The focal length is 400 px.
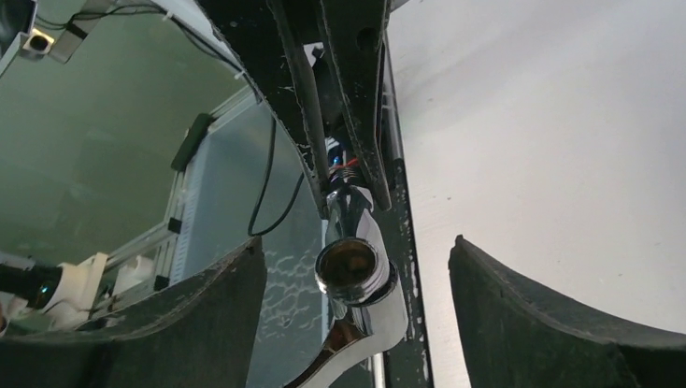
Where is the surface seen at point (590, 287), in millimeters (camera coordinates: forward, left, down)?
(313, -200, 75)

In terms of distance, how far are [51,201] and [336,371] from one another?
167.5 centimetres

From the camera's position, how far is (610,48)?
1.280 feet

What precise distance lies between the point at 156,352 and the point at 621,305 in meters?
0.337

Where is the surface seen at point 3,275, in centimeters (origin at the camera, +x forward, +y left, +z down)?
(82.0, 67.2, 16.1)

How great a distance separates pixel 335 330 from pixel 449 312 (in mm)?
257

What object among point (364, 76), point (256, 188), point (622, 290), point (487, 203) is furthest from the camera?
point (256, 188)

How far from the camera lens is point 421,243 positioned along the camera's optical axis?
0.436 metres

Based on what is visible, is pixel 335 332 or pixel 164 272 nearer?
pixel 335 332

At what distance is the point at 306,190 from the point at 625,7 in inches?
17.36

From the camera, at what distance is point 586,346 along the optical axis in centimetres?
5.8

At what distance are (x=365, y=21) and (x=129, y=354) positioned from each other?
4.04 inches

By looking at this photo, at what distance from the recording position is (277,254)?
58.2 cm

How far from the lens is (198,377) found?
0.288 ft

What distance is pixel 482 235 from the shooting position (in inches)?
15.50

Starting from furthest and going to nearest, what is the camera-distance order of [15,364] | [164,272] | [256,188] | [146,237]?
[146,237]
[164,272]
[256,188]
[15,364]

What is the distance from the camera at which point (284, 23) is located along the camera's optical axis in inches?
4.65

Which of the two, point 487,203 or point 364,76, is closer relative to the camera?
point 364,76

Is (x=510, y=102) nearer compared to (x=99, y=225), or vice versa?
(x=510, y=102)

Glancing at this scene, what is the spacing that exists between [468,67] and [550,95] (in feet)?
0.406

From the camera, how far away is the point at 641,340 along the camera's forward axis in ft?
0.190

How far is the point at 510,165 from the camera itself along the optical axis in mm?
407

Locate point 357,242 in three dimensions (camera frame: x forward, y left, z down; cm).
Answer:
(11.5, -0.4, 1.4)
